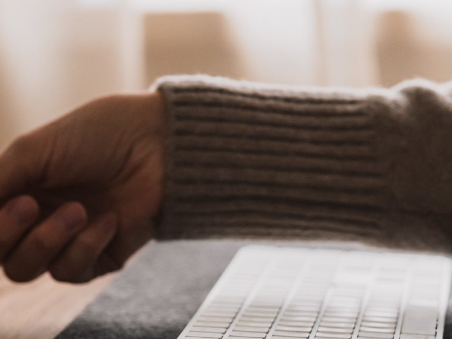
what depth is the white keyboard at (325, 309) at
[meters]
~0.813 meters
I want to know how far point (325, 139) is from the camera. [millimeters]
~893 millimeters
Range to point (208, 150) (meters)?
~0.895 meters
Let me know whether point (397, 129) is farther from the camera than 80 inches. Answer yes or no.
no
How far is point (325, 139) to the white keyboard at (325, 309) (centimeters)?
~11.4 centimeters
